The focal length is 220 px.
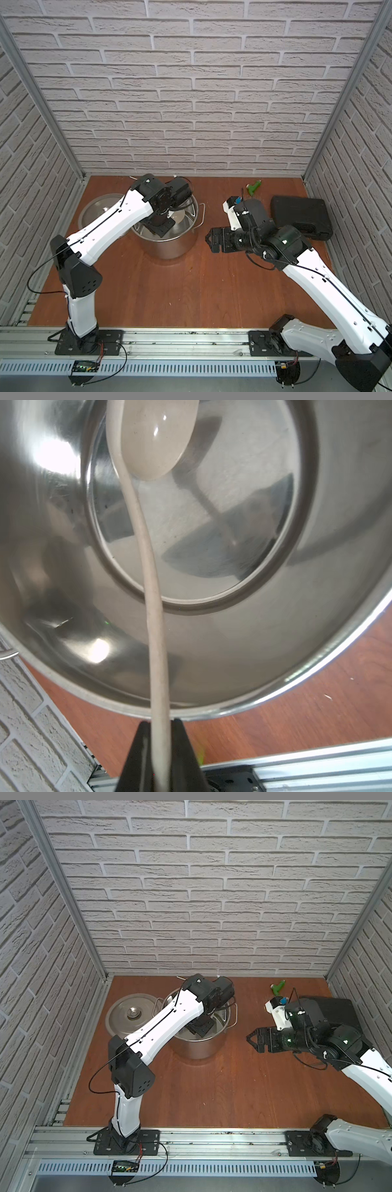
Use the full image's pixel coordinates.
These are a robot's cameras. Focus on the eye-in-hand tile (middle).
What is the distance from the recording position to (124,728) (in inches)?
16.00

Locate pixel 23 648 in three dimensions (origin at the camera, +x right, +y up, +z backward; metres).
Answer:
(-0.130, -0.037, -0.147)

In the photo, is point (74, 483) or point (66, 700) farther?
point (66, 700)

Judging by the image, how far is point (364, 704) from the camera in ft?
0.97

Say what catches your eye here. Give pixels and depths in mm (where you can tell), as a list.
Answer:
- large shiny steel stockpot [5, 501]: 164 mm
- cream-beige plastic ladle [142, 536]

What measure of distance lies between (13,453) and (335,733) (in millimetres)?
461

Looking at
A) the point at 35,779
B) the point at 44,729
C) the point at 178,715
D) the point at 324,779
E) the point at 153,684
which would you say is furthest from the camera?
the point at 44,729

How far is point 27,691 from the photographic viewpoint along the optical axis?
452 mm

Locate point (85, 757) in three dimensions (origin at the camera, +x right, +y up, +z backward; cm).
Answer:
(-27.9, -38.1, -50.7)

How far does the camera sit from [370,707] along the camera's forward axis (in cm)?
29.5

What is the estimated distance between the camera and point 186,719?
0.13 meters

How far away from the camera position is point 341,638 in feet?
0.33

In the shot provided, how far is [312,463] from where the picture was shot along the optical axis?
20.8cm

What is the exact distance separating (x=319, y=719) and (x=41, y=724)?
54.7cm

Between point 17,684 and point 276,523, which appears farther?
point 17,684

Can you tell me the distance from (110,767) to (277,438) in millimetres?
600

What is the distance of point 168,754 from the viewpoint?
0.07 meters

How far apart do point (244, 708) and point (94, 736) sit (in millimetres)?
448
